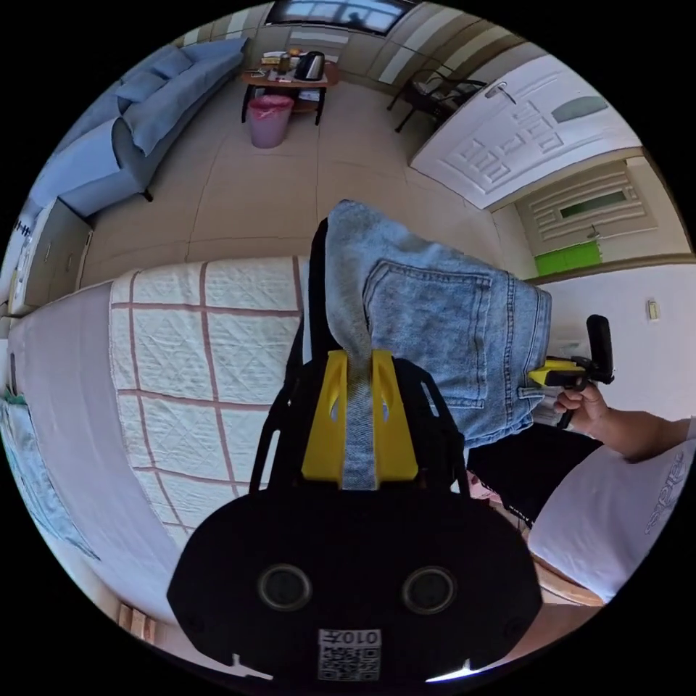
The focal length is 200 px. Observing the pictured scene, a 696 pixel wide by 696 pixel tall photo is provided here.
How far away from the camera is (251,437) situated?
0.28 m

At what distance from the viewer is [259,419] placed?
28.4 cm

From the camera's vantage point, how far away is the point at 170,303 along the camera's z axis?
9.34 inches
